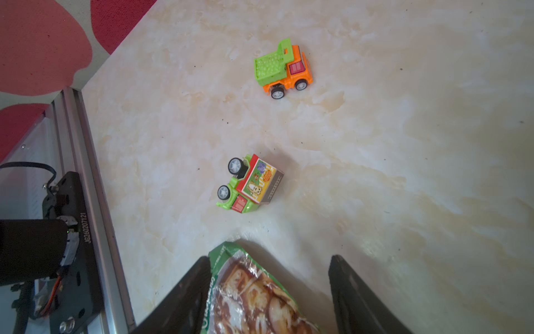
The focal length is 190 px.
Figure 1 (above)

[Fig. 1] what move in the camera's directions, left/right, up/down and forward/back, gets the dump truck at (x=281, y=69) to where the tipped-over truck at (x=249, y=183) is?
Left by 2.5 centimetres, down by 8.9 centimetres and back by 1.4 centimetres.
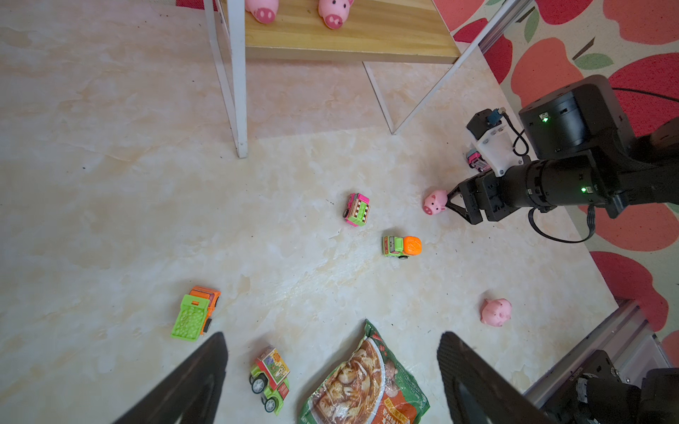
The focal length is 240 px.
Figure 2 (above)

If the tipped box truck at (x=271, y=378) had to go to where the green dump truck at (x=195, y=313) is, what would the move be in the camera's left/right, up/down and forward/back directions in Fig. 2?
Left by 7.6 centimetres, up by 6.5 centimetres and back by 0.6 centimetres.
